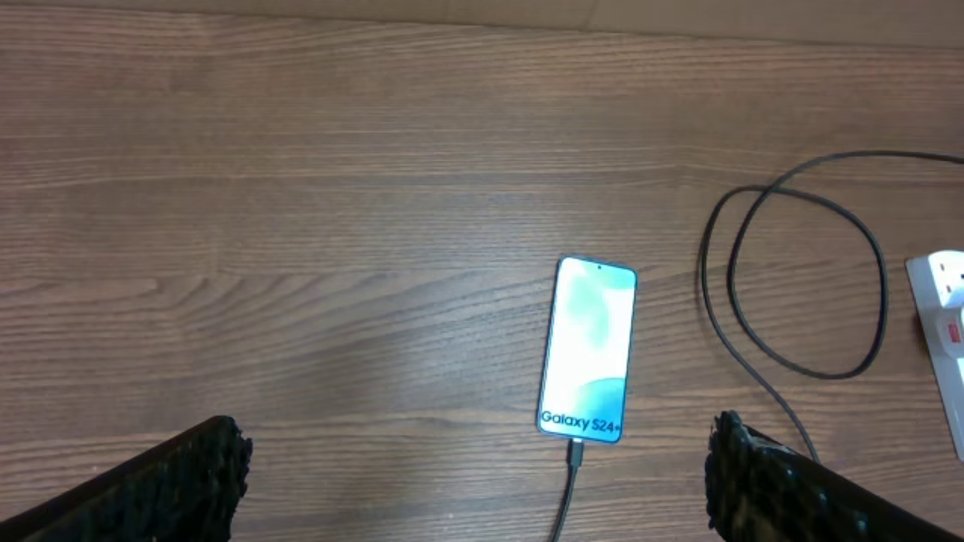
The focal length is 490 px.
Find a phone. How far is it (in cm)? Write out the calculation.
Pixel: (594, 300)
Edge pixels: (578, 437), (601, 262)
Span in the image = √((601 - 578)² + (437 - 262)²) = 177 px
True span ≈ 15.7 cm
Depth = focal length × true span / span in the image = 490 × 15.7 / 177 = 43.5 cm
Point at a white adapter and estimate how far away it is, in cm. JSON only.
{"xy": [936, 271], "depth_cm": 48.6}
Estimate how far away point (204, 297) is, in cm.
40.5
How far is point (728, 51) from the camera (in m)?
0.537
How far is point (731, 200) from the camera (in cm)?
49.7
